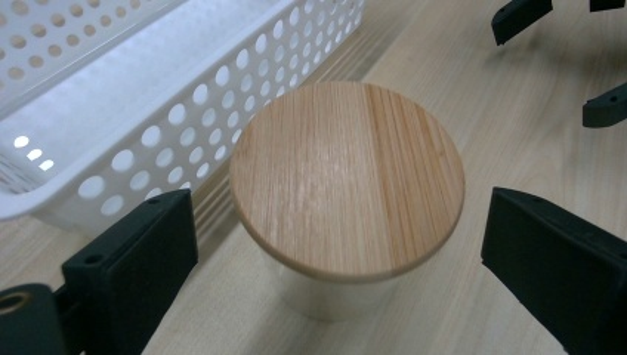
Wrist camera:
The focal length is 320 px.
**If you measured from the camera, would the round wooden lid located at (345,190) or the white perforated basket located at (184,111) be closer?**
The round wooden lid is closer.

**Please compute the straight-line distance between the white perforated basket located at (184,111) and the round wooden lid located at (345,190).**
Estimated: 8.5 cm.

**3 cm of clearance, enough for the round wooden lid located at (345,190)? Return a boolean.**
false

